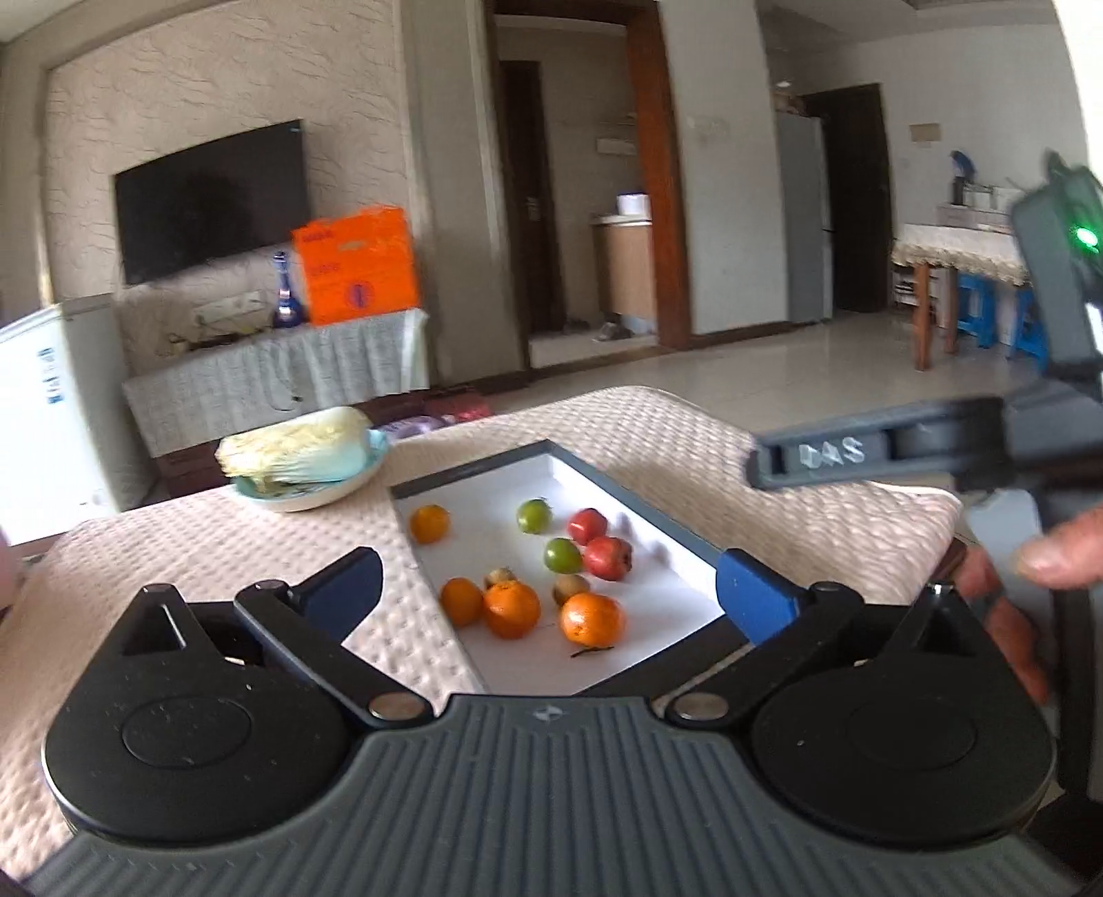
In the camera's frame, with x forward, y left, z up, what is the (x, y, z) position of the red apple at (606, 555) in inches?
(14.1, -1.6, -3.4)

